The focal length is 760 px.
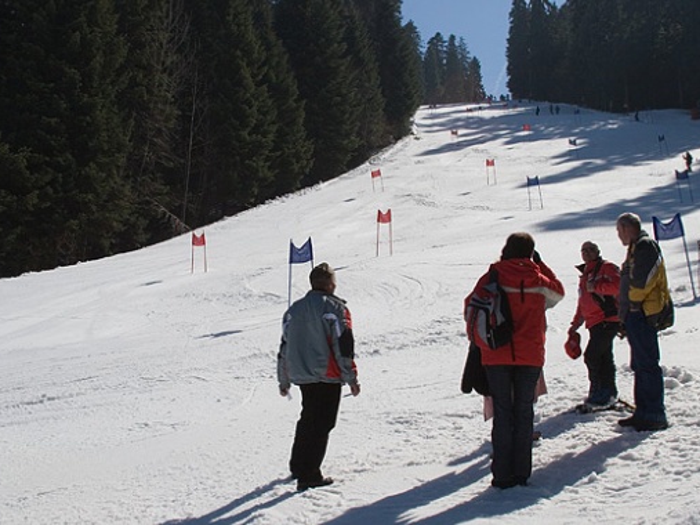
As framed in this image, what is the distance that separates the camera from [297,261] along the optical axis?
14985mm

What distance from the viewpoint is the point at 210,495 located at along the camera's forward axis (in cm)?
567

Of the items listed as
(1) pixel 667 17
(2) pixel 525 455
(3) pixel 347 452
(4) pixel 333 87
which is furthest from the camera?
(1) pixel 667 17

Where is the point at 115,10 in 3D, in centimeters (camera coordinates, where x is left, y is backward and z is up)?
(957, -3099, 1027)

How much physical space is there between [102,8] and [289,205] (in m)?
10.6

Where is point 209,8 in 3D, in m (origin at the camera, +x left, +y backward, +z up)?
(6.96, -37.64, 12.52)

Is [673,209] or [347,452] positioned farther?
[673,209]

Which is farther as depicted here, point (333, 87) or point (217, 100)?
point (333, 87)

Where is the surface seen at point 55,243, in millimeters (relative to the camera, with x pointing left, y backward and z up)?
(9915, -25592, 629)

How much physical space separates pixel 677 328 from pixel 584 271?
4.94 meters

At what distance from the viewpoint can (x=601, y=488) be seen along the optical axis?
16.2ft

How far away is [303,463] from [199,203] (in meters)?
32.4

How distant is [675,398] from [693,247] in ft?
47.9

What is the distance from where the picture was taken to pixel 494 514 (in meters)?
4.66

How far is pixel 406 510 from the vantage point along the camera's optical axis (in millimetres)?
4901

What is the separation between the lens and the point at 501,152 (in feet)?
157

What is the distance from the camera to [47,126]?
81.8 ft

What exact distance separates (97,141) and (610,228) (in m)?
17.1

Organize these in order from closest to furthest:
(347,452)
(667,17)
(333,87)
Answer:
(347,452), (333,87), (667,17)

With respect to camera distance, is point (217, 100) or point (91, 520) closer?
point (91, 520)

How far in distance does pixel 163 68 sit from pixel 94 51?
7.98m

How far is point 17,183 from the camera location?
2371 cm

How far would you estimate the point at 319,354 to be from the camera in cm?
547
